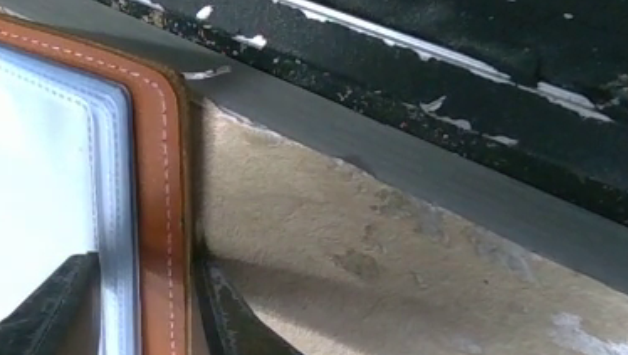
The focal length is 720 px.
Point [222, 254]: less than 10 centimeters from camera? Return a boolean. false
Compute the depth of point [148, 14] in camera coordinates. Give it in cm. 12.1 centimeters, roughly.
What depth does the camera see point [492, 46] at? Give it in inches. Maybe 3.9 inches.
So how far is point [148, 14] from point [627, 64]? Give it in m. Best guess: 0.072 meters.
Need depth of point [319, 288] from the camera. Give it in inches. I'd say 5.4 inches.
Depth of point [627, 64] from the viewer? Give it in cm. The depth is 9.3 centimeters.
